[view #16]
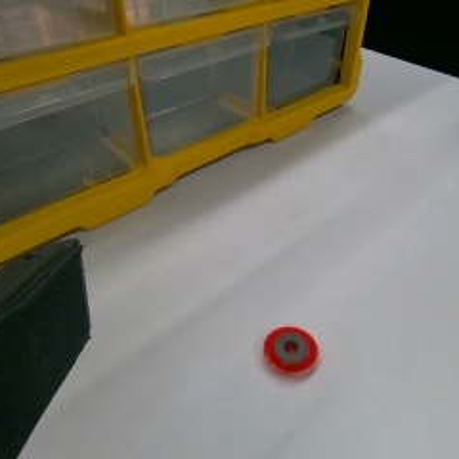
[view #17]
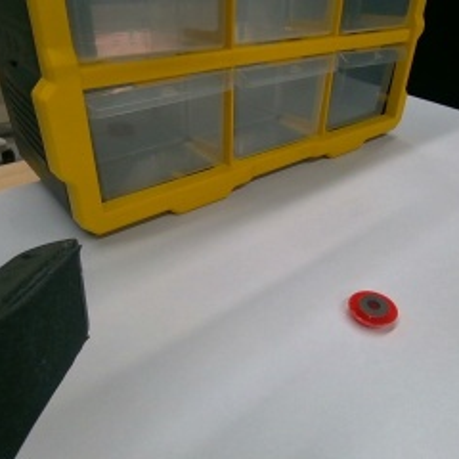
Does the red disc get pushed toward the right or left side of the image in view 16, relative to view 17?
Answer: left
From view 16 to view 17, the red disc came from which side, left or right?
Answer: left
